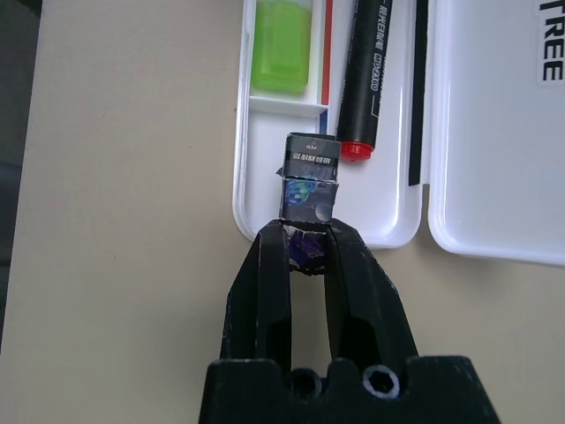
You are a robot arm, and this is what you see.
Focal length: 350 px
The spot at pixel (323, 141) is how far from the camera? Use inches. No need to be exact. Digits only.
4
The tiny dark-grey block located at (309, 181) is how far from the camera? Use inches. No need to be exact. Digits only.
4
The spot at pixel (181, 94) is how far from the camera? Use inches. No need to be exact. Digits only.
6
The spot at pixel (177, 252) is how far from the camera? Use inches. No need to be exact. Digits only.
6
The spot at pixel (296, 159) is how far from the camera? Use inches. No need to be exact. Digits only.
4
